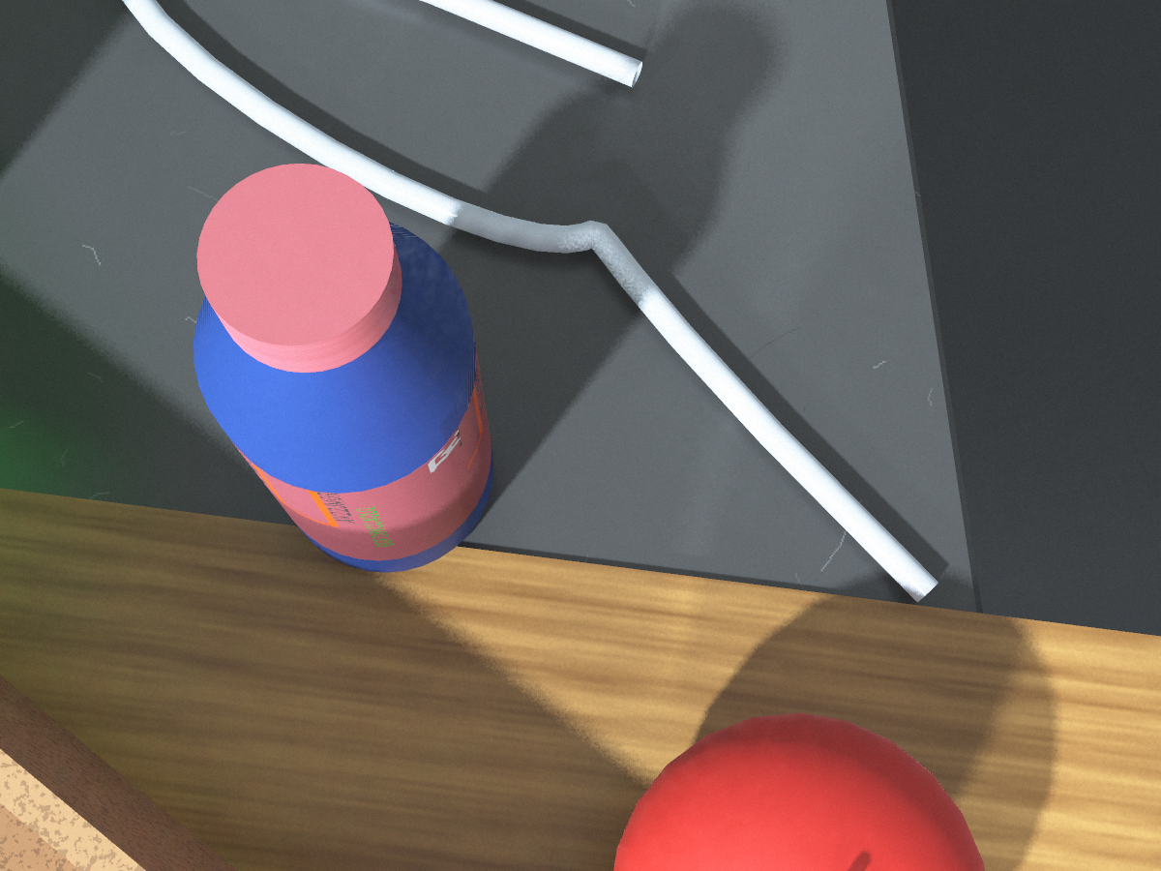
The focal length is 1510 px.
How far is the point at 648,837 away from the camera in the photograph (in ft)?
0.943

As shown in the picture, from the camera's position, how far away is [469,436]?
11.64 inches

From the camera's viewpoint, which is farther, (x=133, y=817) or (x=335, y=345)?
(x=133, y=817)

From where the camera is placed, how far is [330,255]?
0.759 feet

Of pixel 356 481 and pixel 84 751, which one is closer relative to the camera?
pixel 356 481

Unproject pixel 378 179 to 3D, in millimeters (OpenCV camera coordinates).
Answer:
(-50, -63, 372)

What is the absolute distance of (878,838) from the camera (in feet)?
0.896

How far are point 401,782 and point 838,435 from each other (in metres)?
0.131

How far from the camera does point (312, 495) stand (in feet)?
0.917

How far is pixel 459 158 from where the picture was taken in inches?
15.10

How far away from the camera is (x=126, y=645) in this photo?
347 mm

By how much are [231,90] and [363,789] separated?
174 mm

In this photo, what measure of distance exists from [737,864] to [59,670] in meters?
0.166

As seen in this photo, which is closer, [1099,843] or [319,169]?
[319,169]

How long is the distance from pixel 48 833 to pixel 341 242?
0.118 metres

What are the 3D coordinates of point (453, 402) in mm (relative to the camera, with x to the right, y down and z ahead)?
(-22, -6, 267)

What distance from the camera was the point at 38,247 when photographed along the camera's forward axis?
14.78 inches
